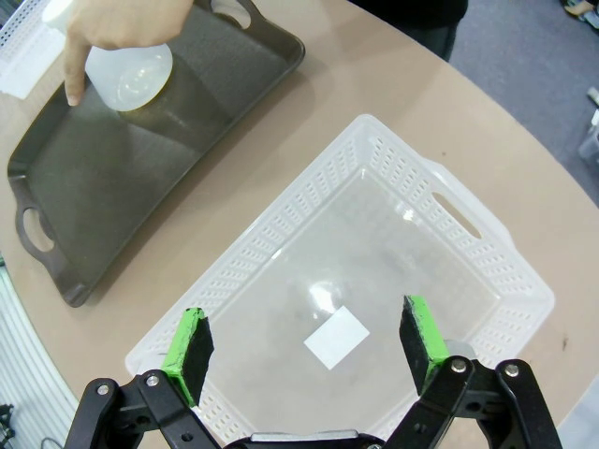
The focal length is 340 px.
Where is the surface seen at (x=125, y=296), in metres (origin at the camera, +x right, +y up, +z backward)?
(-0.194, -0.072, -0.339)

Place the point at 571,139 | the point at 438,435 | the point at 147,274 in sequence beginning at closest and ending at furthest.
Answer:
the point at 438,435 < the point at 147,274 < the point at 571,139

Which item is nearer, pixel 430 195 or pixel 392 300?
pixel 430 195

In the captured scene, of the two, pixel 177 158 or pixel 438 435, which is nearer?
pixel 438 435

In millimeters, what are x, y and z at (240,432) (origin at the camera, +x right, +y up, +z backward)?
(-59, -196, -288)

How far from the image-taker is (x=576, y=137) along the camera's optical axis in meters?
1.114

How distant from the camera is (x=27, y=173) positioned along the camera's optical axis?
0.388 meters

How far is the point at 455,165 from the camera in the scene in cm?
30.5

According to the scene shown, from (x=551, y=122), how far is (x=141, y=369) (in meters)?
1.649

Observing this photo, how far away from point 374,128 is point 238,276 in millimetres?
170

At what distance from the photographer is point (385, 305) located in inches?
11.70

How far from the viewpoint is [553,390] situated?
256 mm

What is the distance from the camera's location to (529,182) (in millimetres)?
291

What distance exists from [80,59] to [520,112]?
5.021ft

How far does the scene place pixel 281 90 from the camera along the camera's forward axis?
34.4cm

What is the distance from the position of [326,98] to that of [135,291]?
292 mm

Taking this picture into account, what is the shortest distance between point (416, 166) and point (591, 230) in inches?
9.27

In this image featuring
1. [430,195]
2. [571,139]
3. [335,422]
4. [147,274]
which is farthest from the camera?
[571,139]

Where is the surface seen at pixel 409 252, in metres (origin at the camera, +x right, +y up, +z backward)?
(0.101, -0.018, -0.300)

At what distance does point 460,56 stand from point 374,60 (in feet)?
4.117

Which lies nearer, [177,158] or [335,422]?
[335,422]

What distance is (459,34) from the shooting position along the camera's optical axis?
1257mm

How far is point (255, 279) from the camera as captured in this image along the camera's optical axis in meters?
0.318
